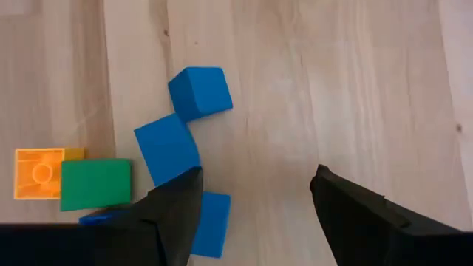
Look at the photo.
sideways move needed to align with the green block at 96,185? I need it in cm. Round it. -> It comes to 10 centimeters to the left.
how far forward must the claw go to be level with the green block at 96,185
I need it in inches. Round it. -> 1 inch ahead.
